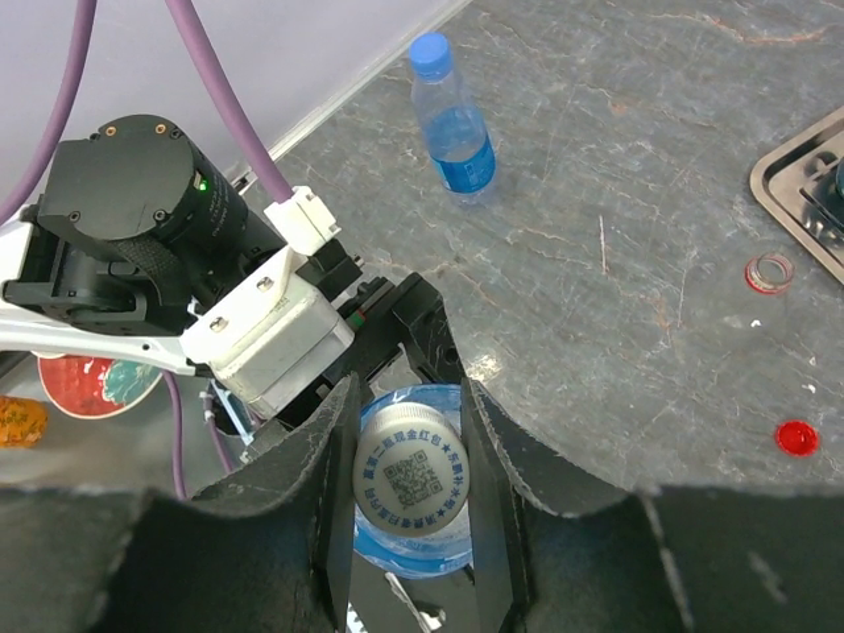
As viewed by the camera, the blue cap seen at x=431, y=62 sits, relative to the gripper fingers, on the right.
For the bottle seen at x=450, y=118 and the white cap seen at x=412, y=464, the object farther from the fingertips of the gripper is the bottle.
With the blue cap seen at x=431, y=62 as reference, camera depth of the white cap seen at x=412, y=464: closer.
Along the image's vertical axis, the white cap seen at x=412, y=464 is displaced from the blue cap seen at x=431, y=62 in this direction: down.
